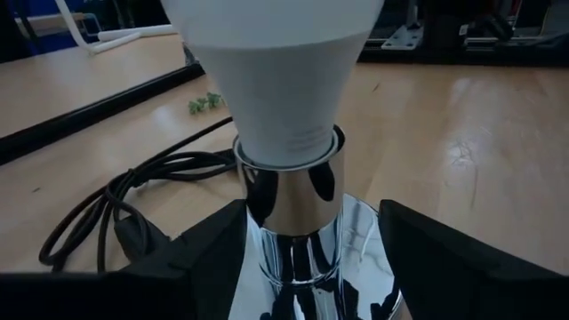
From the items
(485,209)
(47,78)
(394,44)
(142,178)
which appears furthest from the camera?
(47,78)

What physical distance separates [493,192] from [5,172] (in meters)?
0.415

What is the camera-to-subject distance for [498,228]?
16.5 cm

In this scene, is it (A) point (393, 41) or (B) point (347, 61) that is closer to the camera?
(B) point (347, 61)

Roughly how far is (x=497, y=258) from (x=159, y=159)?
0.774 feet

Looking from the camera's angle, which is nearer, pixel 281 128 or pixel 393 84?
pixel 281 128

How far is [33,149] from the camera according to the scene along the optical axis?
1.021 feet

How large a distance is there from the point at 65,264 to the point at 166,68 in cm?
47.5

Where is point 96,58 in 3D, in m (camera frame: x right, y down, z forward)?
(-0.473, -0.257, 0.708)

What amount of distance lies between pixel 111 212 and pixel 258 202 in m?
0.158

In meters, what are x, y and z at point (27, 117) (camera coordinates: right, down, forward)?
(-0.355, -0.060, 0.389)

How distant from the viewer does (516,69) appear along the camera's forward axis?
1.219ft

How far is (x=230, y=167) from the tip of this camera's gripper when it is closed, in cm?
13.8

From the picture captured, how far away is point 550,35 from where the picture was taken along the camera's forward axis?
1.219 feet

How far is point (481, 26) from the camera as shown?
39.8 centimetres

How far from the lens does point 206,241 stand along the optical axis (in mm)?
72

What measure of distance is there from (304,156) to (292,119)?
15 millimetres

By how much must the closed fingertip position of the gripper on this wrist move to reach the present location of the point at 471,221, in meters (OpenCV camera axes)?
(0.101, 0.017, 0.061)

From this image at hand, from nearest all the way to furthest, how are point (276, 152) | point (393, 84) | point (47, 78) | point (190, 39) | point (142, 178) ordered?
point (190, 39) → point (276, 152) → point (142, 178) → point (393, 84) → point (47, 78)

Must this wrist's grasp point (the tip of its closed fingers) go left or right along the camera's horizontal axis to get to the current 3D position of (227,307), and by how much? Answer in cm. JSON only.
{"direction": "left", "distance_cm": 2.7}

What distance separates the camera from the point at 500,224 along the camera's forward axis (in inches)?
6.56

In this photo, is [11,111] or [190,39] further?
[11,111]

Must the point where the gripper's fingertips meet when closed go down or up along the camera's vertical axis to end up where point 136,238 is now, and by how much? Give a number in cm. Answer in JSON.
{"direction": "down", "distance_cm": 2.3}

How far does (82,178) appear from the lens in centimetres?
25.8

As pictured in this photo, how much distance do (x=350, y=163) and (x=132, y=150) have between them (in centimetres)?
22.2

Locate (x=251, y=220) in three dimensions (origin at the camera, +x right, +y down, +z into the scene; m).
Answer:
(-0.014, 0.023, 0.112)

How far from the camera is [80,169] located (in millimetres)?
272
